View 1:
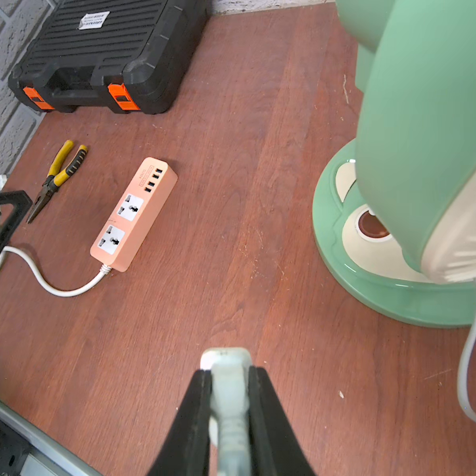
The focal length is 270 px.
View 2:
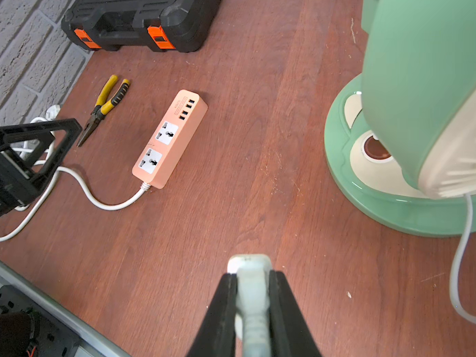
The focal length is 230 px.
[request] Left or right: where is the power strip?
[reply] left
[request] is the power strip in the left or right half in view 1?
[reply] left
